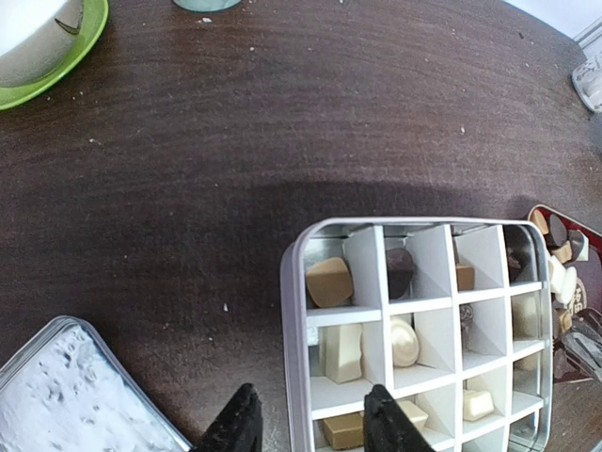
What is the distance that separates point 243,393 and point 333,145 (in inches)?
7.19

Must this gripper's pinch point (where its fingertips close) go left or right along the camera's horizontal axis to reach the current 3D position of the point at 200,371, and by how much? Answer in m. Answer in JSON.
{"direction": "left", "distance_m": 0.067}

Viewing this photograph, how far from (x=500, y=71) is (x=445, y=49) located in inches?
3.50

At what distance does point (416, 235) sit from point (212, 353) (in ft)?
0.48

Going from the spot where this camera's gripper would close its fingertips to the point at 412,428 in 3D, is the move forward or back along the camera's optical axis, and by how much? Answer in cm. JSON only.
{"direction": "back", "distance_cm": 2.8}

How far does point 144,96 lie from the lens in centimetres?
19.8

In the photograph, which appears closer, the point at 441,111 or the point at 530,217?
the point at 530,217

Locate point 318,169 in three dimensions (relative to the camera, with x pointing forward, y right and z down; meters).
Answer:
(0.217, 0.006, -0.046)

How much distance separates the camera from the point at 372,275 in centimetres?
16.6

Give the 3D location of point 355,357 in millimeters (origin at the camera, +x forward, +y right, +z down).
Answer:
(173, 27, 71)

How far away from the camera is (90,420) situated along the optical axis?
145 mm

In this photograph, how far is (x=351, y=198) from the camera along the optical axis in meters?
0.22

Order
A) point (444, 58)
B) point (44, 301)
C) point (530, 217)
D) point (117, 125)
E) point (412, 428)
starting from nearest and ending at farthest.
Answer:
1. point (412, 428)
2. point (44, 301)
3. point (117, 125)
4. point (530, 217)
5. point (444, 58)

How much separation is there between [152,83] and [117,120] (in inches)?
1.56

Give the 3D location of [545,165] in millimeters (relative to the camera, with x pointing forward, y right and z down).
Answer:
(286, 269, -79)

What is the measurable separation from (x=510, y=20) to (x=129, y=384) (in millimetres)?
642

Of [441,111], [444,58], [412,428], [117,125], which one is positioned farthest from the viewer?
[444,58]

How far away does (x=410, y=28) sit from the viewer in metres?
0.28

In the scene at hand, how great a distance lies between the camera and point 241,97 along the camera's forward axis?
21.5 centimetres

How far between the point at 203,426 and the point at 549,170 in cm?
41.1

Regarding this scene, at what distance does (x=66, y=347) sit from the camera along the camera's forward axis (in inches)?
5.94

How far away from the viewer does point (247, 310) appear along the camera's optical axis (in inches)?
7.37

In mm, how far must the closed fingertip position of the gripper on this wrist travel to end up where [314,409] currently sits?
54

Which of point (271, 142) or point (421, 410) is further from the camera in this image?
point (271, 142)

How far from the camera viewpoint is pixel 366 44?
0.26m

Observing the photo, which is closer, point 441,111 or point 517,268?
point 517,268

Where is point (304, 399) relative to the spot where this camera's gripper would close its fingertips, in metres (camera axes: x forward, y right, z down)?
(0.039, -0.003, 0.022)
